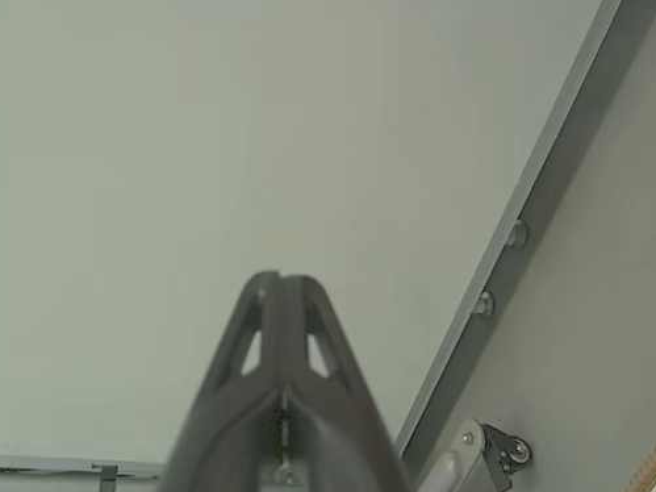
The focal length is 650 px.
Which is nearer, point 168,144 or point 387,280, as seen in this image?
point 168,144

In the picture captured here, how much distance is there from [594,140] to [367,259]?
291 mm

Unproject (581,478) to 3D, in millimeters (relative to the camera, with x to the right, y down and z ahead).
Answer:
(270, 249, 721)

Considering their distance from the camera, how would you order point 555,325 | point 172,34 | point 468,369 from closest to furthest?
point 172,34, point 555,325, point 468,369

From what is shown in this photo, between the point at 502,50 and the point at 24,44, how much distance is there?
46.1 cm

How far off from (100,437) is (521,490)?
0.538 metres

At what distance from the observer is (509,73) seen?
680 millimetres

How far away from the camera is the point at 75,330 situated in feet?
2.413

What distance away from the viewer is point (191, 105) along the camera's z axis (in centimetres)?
62.8

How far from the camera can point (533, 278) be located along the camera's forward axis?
0.840m

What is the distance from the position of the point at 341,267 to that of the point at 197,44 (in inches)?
12.26

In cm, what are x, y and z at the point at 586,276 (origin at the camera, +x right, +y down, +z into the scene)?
(28.6, 3.5, 75.0)

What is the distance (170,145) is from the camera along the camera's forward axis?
0.645 m

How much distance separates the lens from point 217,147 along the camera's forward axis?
660 mm

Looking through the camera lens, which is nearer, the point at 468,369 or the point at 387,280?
the point at 387,280

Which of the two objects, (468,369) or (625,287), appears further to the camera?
(468,369)

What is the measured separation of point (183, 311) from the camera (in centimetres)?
76.1

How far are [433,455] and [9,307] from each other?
2.142 ft

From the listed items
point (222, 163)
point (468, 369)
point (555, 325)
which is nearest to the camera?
point (222, 163)

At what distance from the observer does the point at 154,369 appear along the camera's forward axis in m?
0.799

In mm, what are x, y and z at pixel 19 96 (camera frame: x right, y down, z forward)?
(-288, -139, 574)

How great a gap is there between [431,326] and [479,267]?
4.02 inches

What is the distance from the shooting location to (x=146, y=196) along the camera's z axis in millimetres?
668
